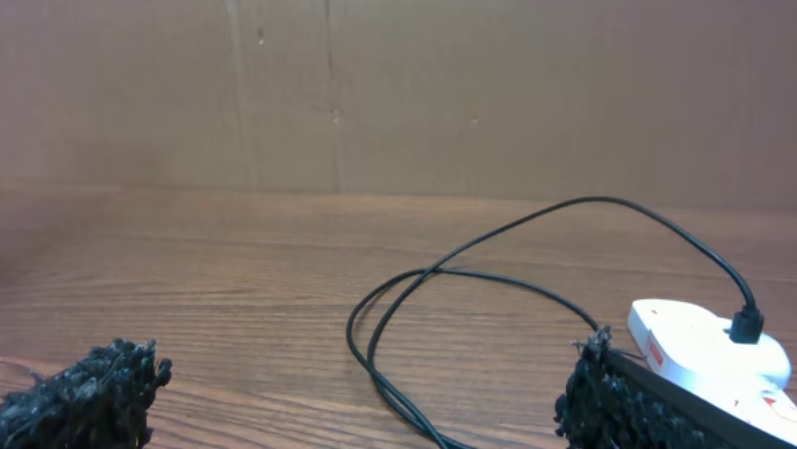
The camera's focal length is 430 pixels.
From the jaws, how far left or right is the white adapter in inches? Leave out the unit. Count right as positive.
8.4
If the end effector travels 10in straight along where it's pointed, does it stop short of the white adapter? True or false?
False
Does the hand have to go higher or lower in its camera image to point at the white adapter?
down
